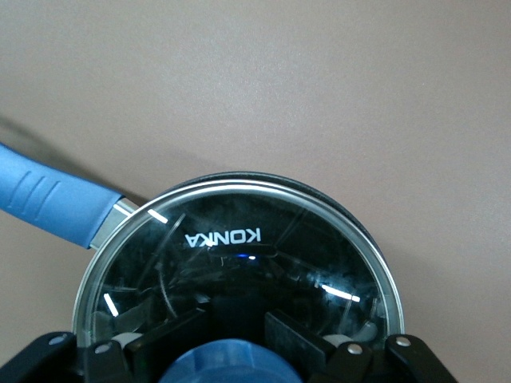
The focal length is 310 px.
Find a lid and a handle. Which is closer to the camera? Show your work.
Lid: at (243, 245), depth ≈ 15.9 cm
Handle: at (66, 205), depth ≈ 18.8 cm
Compare the depths: 15.9 < 18.8
Closer to the camera: lid
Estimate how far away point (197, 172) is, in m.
0.241
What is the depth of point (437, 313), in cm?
25.2
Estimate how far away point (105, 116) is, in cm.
23.7
